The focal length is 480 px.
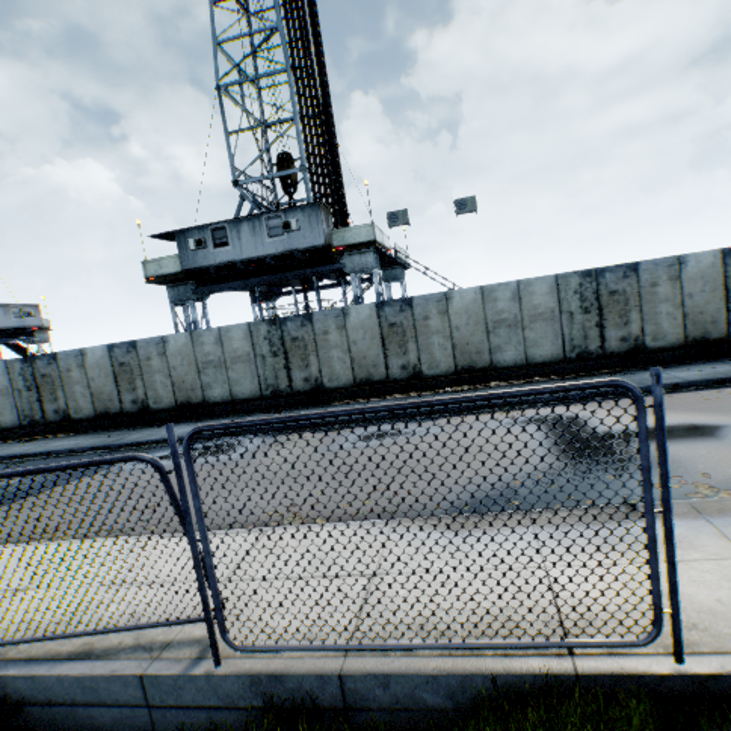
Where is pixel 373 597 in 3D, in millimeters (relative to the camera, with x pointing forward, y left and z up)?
(4959, -87, -2410)

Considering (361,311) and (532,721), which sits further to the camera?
(361,311)

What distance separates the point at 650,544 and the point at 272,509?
21.1ft

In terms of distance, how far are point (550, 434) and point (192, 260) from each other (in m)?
17.9

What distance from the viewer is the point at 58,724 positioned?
4617 millimetres

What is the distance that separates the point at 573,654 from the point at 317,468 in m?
7.36

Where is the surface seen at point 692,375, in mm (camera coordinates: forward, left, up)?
(13273, -9157, -279)

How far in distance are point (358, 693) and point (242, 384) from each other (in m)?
15.5

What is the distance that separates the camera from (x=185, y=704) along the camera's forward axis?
14.1 ft

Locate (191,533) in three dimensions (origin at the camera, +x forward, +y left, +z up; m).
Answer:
(4.17, 1.50, -1.45)

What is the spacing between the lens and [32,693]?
4635 millimetres

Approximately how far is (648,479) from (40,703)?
5804 mm

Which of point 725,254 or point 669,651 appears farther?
point 725,254

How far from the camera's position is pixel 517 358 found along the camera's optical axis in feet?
53.8

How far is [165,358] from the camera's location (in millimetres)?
19134

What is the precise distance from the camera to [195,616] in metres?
4.81

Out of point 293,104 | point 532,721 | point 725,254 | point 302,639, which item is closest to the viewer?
point 532,721

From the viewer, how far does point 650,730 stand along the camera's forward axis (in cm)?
316

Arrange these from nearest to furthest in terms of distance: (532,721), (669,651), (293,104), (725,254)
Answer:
(532,721)
(669,651)
(725,254)
(293,104)

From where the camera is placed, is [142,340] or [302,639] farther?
[142,340]

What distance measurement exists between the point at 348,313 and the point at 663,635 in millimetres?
14553

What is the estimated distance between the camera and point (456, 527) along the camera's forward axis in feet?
20.5

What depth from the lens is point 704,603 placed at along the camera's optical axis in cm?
405
